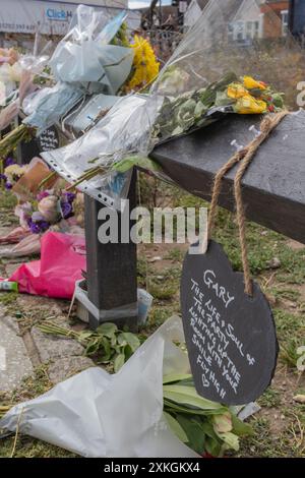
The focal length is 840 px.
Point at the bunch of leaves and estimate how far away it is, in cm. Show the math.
Location: (100, 342)
Edge pixels: (38, 325), (134, 351)
Span in the image = √((134 − 38)² + (351 − 325)²) = 99 px
True span ≈ 24.7 cm
Depth = focal length × true span / span in the image = 840 × 24.7 / 99 = 209.6 cm
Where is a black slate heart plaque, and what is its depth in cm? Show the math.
Location: (226, 331)
Edge pixels: (209, 241), (246, 402)
Span in the image = √((246 − 209)² + (402 − 241)²) = 165 px
True span ≈ 27.6 cm
Depth = focal length × true span / span in the image = 840 × 27.6 / 165 = 140.5 cm
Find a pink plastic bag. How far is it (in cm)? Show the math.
Location: (54, 266)
Edge pixels: (25, 292), (83, 239)
Span in the image = √((83 − 25)² + (292 − 239)²) = 79 px
True span ≈ 22.9 cm
Depth = focal length × true span / span in the image = 840 × 22.9 / 79 = 243.5 cm
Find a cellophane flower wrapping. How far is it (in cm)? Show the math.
Location: (82, 66)
Edge pixels: (37, 129), (121, 12)
Span in the image = √((121 − 37)² + (129 − 12)²) = 144 px
True span ≈ 38.0 cm
Depth = focal length × true span / span in the image = 840 × 38.0 / 144 = 221.7 cm
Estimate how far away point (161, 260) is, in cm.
282.1
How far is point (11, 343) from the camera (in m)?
2.166
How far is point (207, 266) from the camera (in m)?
1.423
